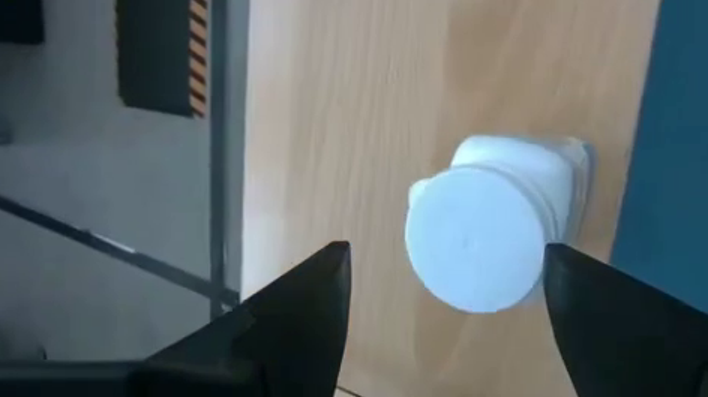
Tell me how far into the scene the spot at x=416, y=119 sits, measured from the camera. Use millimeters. 216 mm
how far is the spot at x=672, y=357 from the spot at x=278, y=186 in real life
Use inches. 8.9 in
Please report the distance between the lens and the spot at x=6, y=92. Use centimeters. 244.0 cm
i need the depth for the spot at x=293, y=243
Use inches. 10.7 in
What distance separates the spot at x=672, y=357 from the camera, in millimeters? 60 mm
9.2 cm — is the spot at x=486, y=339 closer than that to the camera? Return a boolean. false
